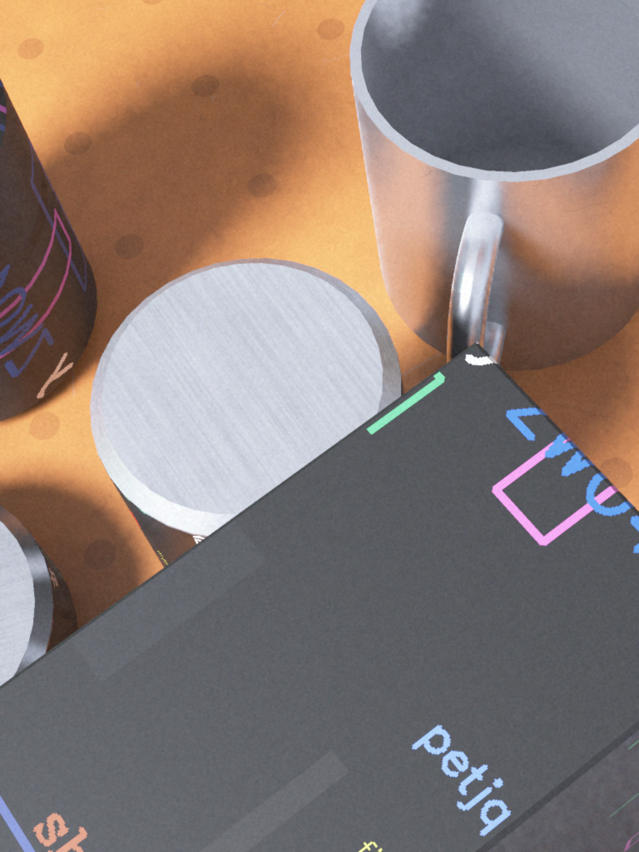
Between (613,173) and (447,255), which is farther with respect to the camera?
(447,255)

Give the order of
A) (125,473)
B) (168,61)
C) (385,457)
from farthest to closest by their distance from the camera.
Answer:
(168,61) > (125,473) > (385,457)

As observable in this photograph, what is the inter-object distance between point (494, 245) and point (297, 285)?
0.06 meters

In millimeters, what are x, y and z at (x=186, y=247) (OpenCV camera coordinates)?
(-45, -60, 493)

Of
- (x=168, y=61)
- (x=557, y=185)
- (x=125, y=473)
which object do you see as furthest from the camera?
(x=168, y=61)

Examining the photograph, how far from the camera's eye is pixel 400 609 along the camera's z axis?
19.9cm

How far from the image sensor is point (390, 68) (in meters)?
0.43

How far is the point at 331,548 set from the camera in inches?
8.03

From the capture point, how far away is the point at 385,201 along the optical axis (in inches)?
16.27

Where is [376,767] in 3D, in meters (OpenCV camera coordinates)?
(0.007, 0.044, 0.190)

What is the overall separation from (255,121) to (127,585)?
0.17m

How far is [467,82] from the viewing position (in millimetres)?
462

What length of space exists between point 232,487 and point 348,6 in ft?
0.86

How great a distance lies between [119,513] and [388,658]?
266 millimetres

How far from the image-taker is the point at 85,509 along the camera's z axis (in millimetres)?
454

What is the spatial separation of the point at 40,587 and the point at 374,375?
0.13 meters

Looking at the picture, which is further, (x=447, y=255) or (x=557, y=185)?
(x=447, y=255)

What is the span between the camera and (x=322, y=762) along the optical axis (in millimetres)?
191

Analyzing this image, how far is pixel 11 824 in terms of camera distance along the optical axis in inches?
7.56

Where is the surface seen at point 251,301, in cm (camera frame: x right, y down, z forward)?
(-1.6, -3.0, 35.1)

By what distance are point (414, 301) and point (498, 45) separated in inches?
3.25

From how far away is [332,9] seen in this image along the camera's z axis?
0.53 metres
